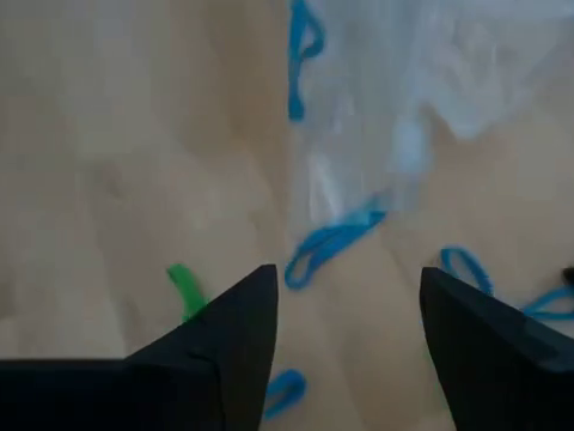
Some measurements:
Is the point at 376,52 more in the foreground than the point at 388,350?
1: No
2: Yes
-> 1
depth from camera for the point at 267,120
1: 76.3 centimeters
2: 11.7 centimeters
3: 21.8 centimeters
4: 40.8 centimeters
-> 3
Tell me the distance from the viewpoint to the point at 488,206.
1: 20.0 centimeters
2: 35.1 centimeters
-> 1
